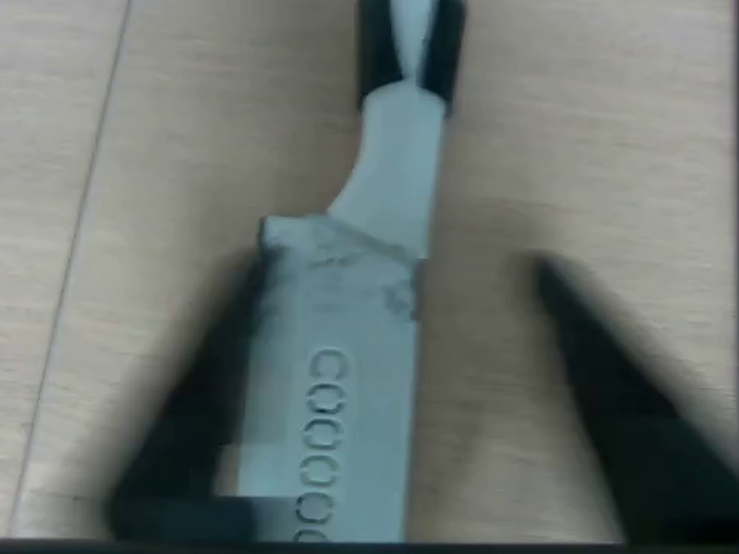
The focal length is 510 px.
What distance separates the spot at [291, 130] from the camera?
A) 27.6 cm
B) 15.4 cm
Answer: B)
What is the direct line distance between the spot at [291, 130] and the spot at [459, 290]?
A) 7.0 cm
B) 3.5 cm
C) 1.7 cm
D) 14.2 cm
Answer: A)
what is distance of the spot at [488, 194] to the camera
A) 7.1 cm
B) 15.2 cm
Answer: B)
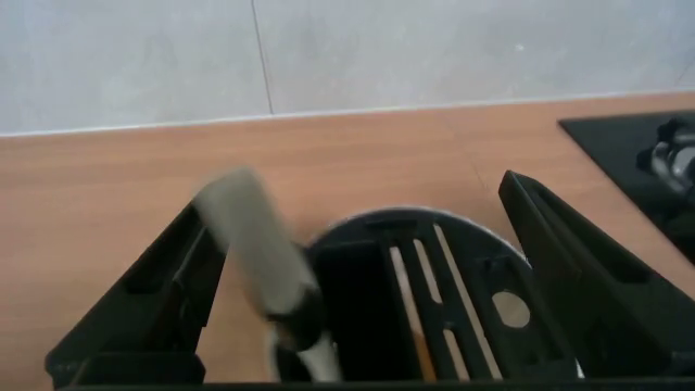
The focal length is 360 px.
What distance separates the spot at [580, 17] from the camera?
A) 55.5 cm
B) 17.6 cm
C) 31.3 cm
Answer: A)
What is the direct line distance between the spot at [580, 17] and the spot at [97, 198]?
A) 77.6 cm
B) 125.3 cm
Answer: A)
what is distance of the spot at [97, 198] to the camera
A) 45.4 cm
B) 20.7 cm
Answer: A)
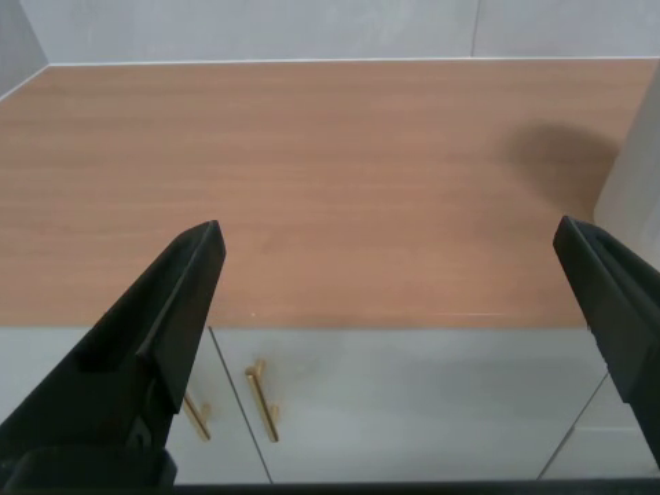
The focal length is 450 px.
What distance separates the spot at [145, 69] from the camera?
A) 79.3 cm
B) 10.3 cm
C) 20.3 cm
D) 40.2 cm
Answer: A)
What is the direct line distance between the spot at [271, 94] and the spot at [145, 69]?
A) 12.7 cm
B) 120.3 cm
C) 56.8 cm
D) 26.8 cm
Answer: D)
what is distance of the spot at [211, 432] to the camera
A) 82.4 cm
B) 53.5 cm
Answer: B)
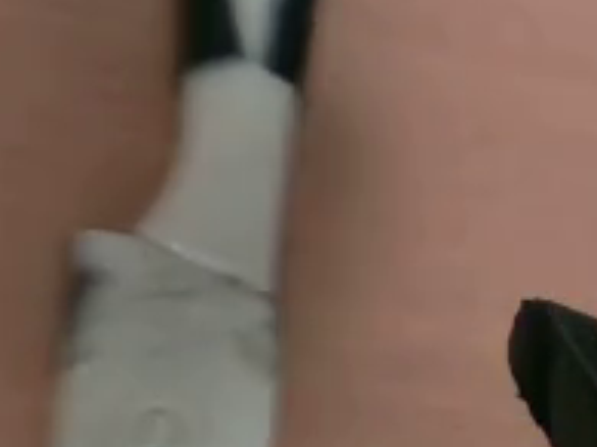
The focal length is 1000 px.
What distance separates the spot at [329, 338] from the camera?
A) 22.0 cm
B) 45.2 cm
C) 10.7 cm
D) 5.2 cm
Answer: A)
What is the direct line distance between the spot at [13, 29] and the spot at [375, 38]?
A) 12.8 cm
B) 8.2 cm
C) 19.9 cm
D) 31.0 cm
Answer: B)
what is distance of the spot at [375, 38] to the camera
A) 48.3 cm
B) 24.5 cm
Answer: B)
